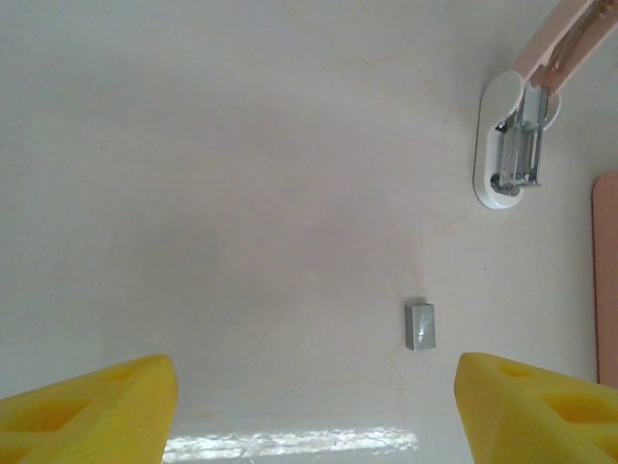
Can you tell how far the spot at x=363, y=365 is from the camera?
approx. 0.172 metres
Can you tell how far the stapler at x=502, y=159 is from the camera?
approx. 0.189 metres
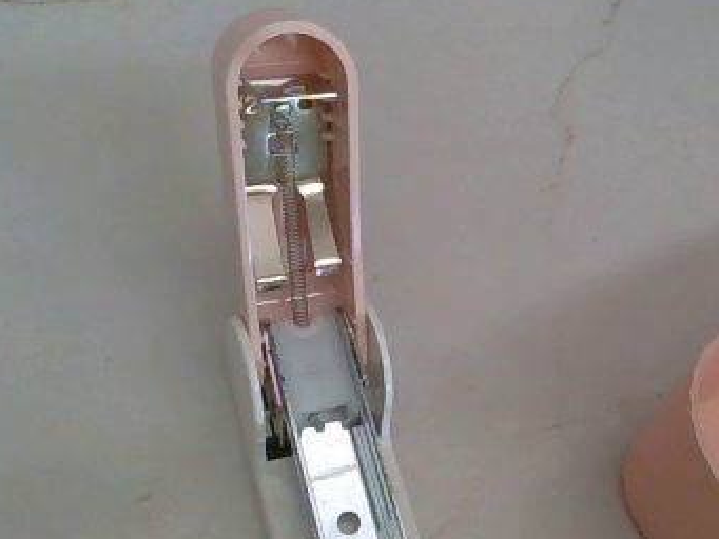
Can you tell how far the pink stapler at x=315, y=413 is from the camera?
approx. 0.153 metres
Can you tell how far the spot at x=606, y=472 is from the camera?
approx. 0.177 metres
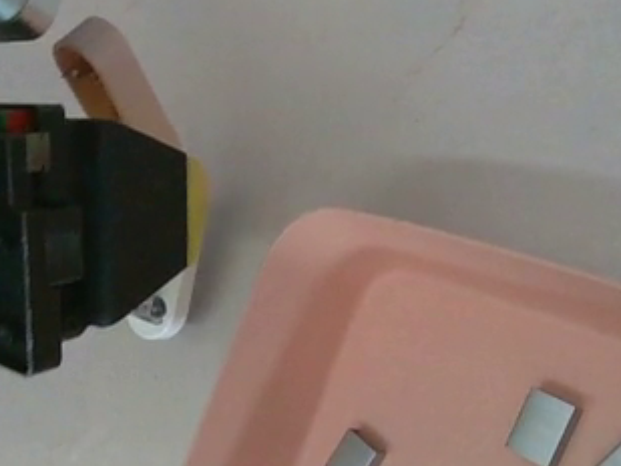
Can you tell how far the staples at x=543, y=426 is from the camera?
approx. 0.212 metres
Can you tell how far the spot at x=123, y=374 is from the camera?
approx. 0.318 metres
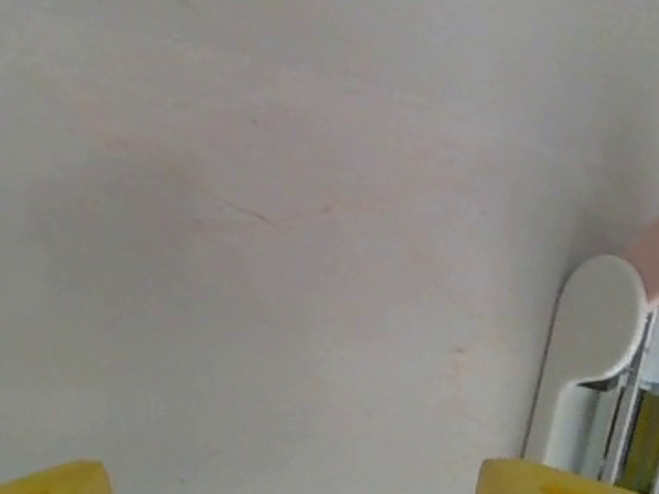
Can you tell how far the spot at x=178, y=148 is from the camera?
approx. 0.141 metres
Can you tell how far the stapler at x=615, y=337 is from the camera?
approx. 0.146 metres
